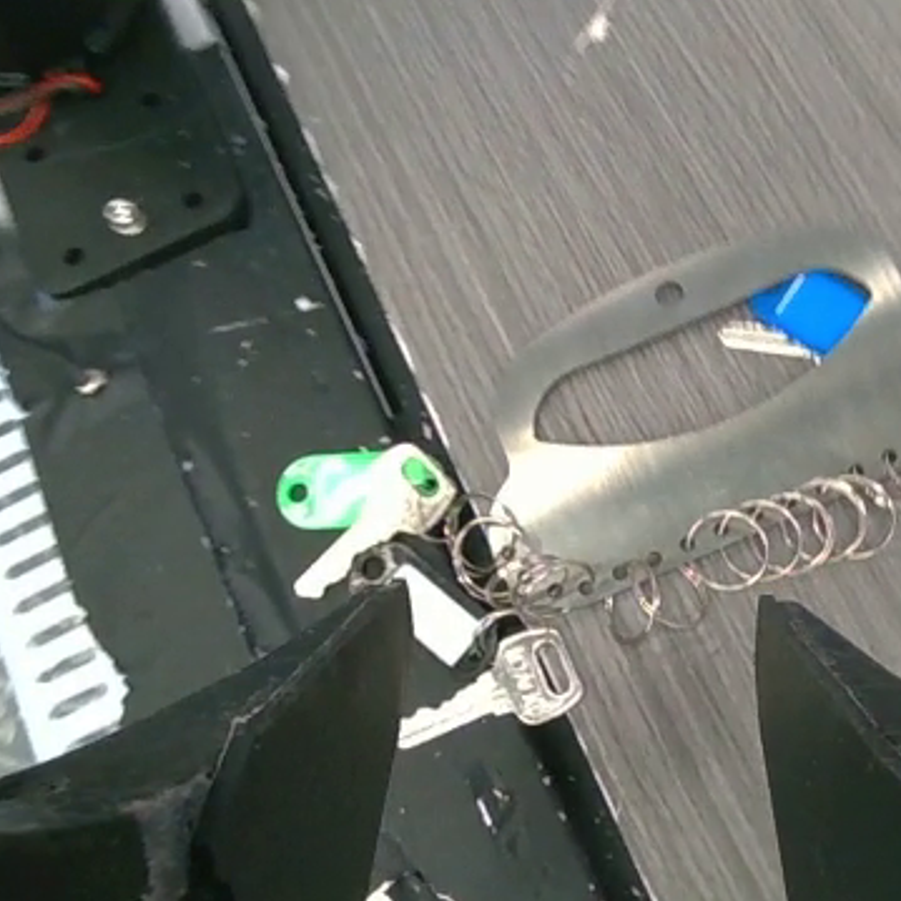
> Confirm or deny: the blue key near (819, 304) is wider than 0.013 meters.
yep
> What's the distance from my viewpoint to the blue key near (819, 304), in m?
From the viewpoint of this photo, the blue key near (819, 304) is 0.284 meters away.
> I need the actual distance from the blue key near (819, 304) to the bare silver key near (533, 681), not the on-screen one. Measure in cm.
The straight-line distance between the blue key near (819, 304) and the bare silver key near (533, 681) is 13.4 centimeters.
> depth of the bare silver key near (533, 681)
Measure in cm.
The z-distance from the camera to the bare silver key near (533, 681) is 26.7 centimeters.
